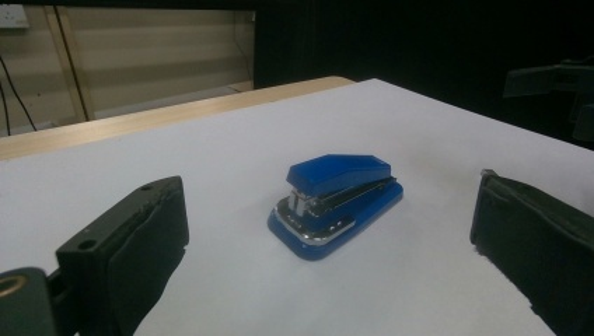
<question>Check whether the distance from the camera to point (174, 88) exceeds 70 cm. (yes/no)</question>
<answer>yes</answer>
<question>whats closer to the camera point (348, 305) or point (373, 93)</question>
<answer>point (348, 305)</answer>
<question>Length of the straight line joining point (373, 93) and point (24, 231)? Use cm.</question>
<answer>51 cm</answer>
<question>what is distance of point (279, 77) to the camera
Use cm.</question>
<answer>144 cm</answer>
<question>In this picture, how far from the camera is point (184, 231)? Use cm.</question>
<answer>9 cm</answer>
<question>So how far is point (184, 231) from point (279, 77)? Use cm.</question>
<answer>142 cm</answer>
